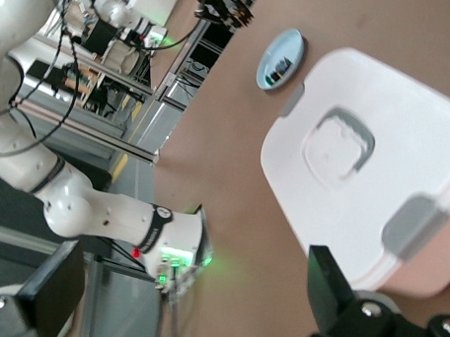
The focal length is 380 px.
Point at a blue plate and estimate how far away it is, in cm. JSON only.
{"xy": [279, 62], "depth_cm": 101.8}
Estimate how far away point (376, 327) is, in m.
0.097
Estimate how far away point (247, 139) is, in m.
1.039
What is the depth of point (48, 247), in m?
1.772
